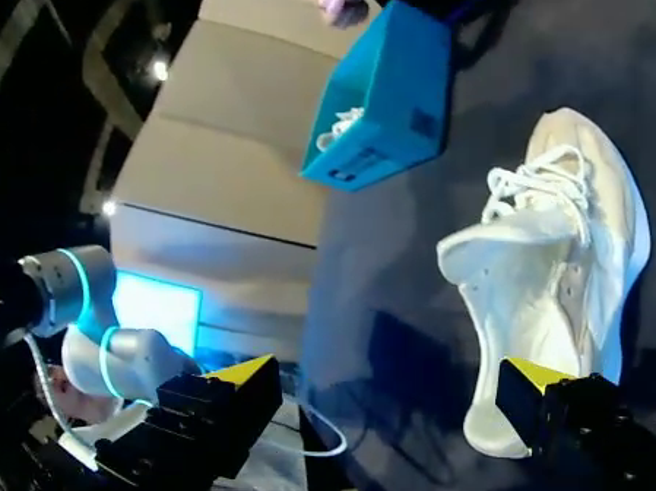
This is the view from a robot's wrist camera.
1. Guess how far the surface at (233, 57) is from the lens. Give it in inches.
75.2
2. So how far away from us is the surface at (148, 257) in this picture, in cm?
176.3
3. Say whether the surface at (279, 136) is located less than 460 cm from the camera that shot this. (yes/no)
Yes.
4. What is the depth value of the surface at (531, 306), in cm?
18.8
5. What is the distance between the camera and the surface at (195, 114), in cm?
186.4
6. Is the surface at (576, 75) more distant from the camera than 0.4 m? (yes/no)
No.
